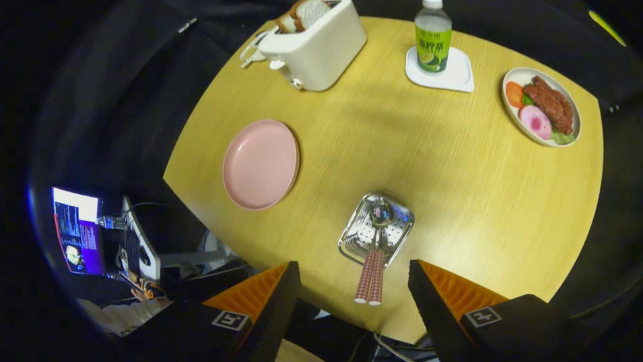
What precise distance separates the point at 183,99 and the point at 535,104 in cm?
132.2

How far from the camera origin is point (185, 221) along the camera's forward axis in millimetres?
1376

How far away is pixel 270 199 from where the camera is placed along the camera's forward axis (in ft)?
1.473

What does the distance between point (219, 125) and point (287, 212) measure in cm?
37.2

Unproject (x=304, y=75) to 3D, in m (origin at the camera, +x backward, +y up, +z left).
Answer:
(-0.386, 0.234, 0.040)

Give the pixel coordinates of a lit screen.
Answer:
[78, 230]

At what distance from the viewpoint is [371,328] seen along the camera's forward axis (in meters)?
0.325

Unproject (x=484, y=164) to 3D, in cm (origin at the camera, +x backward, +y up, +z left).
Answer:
(-29.9, 3.4, -27.3)

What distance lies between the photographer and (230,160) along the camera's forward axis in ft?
1.635

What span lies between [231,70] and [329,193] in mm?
619

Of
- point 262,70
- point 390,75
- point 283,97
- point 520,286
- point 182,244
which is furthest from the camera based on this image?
point 182,244

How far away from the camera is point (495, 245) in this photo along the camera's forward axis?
0.268 m

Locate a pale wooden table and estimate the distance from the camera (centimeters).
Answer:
[431,160], 34.0 centimeters

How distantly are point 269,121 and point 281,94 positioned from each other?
101 mm

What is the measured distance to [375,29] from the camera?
1.449ft

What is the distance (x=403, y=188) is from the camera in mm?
352

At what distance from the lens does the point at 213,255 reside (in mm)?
1433

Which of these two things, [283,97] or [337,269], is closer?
[337,269]

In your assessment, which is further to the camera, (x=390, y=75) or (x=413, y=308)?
(x=390, y=75)
